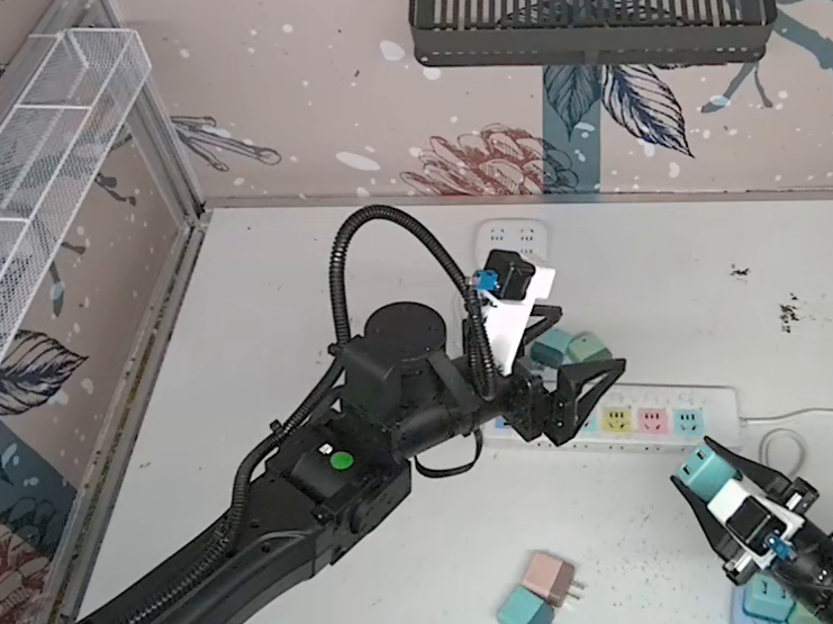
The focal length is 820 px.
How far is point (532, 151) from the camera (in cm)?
121.9
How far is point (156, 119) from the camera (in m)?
1.144
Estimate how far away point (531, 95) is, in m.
1.149
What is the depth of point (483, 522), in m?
0.915
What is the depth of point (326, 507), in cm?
53.4
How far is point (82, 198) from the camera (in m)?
0.812
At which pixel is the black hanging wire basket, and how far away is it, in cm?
(473, 6), 95.8 cm
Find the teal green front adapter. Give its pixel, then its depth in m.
(533, 620), 0.822 m
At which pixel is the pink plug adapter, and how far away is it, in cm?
(549, 577), 84.9 cm
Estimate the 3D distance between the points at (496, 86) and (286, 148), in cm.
33.6
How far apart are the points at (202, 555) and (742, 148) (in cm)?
95.5
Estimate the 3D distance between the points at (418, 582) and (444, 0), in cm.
65.9
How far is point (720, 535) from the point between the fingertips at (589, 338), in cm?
19.5
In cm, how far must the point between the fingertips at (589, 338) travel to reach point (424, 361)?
20.5
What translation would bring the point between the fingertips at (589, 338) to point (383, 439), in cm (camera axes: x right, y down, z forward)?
-15.4, 5.8, -14.3
